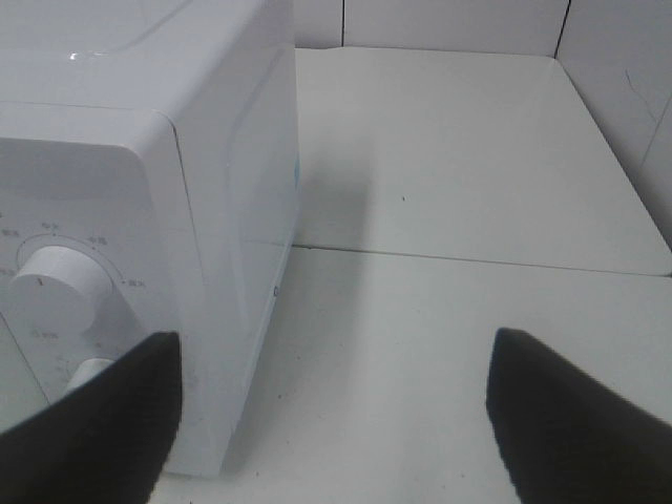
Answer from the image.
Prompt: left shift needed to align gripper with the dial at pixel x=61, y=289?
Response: yes

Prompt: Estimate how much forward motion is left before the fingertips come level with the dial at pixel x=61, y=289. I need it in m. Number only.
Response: 0.096

